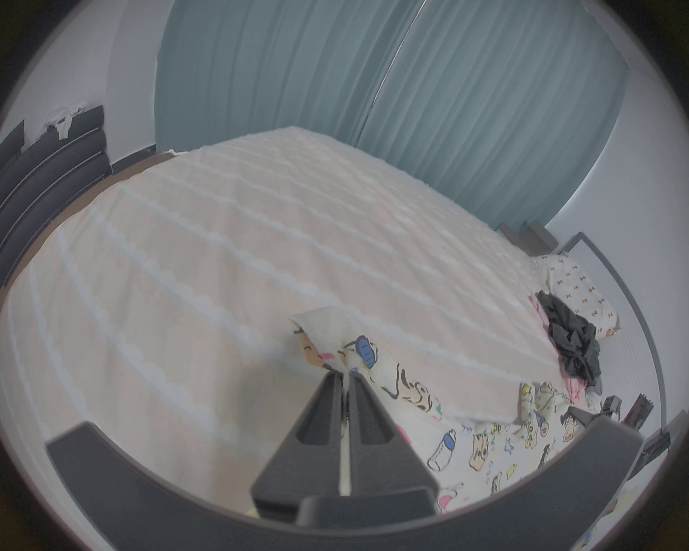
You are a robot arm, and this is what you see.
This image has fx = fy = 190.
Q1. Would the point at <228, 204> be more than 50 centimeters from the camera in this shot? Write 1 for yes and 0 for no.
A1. 0

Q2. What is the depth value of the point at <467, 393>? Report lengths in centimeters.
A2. 18.8 centimeters

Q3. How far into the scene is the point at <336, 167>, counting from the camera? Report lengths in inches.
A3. 19.9 inches

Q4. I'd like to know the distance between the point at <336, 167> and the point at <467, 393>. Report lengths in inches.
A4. 23.6 inches

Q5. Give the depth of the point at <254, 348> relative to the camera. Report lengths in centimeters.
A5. 14.8 centimeters

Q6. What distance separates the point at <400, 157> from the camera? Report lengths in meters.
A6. 0.988 meters

